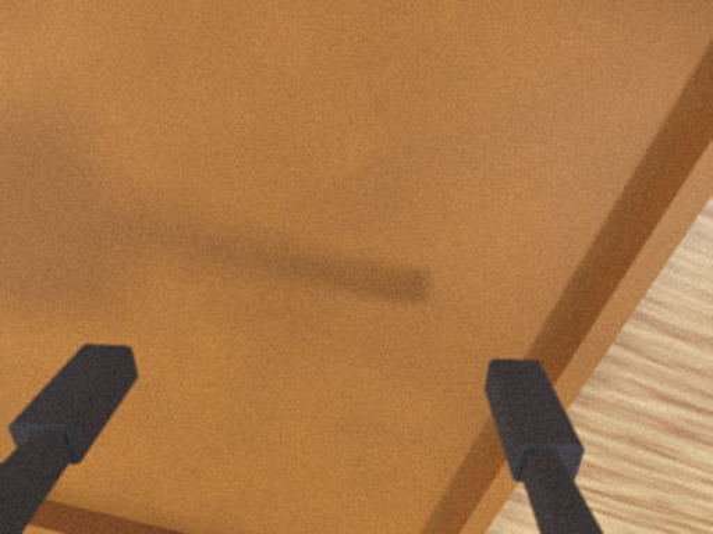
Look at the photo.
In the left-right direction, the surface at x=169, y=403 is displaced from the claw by 4.5cm left.
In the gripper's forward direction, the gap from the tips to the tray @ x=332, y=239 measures 2.9cm.
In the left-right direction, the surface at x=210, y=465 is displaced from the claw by 3.6cm left.
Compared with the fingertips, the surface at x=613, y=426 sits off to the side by 8.3cm right.
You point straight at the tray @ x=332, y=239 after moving 0.2cm right and 1.5cm up.
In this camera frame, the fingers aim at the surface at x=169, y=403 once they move down.
